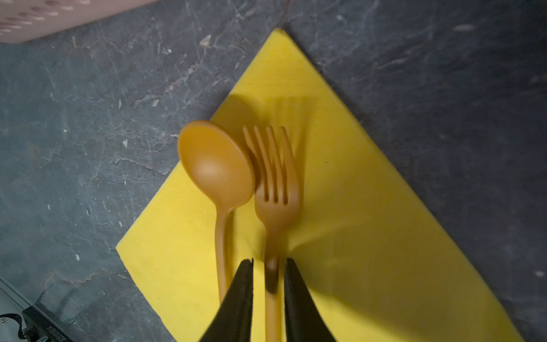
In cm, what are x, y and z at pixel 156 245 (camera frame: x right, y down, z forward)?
(-8.2, 5.6, 13.9)

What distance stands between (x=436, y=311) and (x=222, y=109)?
0.398 ft

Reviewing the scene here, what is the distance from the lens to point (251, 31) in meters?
0.08

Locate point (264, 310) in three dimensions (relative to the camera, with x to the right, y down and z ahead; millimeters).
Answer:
(-3, 80, 112)

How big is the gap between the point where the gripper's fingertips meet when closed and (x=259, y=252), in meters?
0.01

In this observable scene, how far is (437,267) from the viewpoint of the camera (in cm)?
7.3

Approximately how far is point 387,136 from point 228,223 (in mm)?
84

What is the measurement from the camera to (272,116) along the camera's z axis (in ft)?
0.28

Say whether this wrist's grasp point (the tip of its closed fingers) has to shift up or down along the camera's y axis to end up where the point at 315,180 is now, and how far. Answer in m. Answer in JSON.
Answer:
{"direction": "up", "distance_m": 0.044}

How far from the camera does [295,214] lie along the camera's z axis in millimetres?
87

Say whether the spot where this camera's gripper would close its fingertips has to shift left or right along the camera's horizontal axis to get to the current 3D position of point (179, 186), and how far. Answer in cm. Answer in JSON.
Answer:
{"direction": "left", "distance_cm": 5.4}

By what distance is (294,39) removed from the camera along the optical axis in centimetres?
7.7

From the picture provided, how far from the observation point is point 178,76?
0.10m

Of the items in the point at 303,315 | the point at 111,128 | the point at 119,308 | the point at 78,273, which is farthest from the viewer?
the point at 78,273

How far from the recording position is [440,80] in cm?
6.2

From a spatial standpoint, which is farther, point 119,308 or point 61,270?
point 61,270

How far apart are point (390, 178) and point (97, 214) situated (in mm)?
222

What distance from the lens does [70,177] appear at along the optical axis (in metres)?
0.17

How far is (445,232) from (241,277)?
0.262 feet

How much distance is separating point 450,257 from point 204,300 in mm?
138

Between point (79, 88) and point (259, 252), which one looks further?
point (79, 88)

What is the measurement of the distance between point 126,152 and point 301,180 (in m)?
0.12

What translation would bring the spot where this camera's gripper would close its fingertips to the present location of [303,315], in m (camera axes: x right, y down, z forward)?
(0.012, -0.005, -0.032)

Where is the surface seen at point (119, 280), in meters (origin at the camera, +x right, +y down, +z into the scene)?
(-0.140, 0.103, 0.179)

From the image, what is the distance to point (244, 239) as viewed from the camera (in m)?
0.11

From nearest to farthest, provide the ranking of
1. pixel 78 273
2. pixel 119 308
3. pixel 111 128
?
1. pixel 111 128
2. pixel 119 308
3. pixel 78 273

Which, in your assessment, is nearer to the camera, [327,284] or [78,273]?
[327,284]
